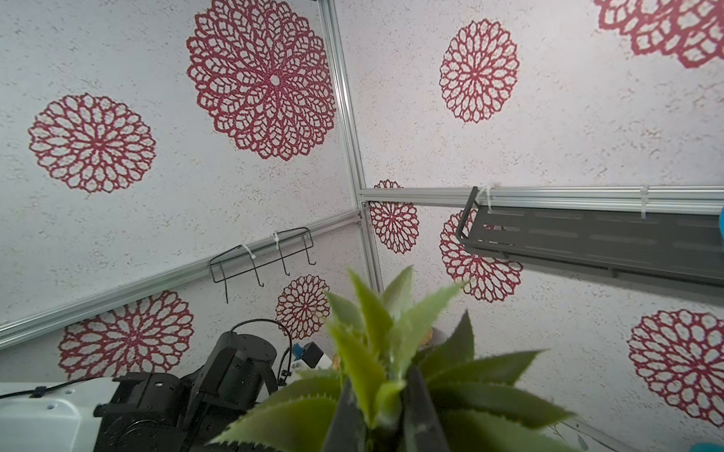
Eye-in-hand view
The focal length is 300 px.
I want to know how far the point at [102, 58] is from the camera.
Answer:
That's 23.2 inches.
Relative to the camera, is the point at [300, 331] farther off than the point at [509, 185]? Reply YES or NO.
Answer:
YES.
Please report the distance between the lens and the point at [671, 120].
Answer:
Maybe 14.2 inches.
Please tell me the depth of the point at [72, 409] as seen from the camera.
Answer:
Maybe 11.9 inches.
Need depth of the point at [58, 387] from the camera.
Answer:
I'd say 13.0 inches.
